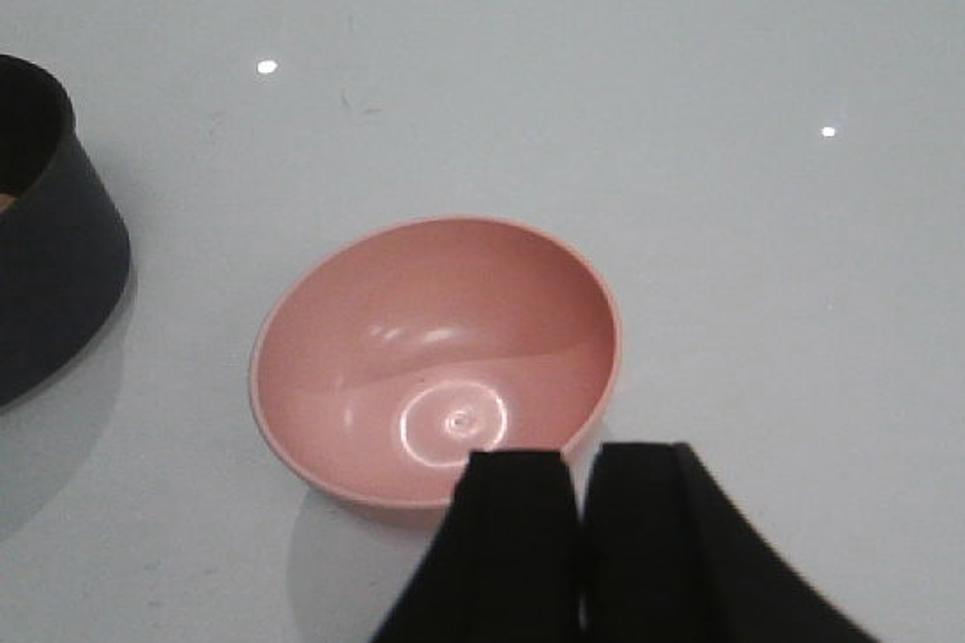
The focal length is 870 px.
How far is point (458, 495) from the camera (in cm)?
10.0
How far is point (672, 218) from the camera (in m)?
0.447
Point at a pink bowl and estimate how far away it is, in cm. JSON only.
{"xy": [442, 340], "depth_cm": 37.2}
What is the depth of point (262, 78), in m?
0.549
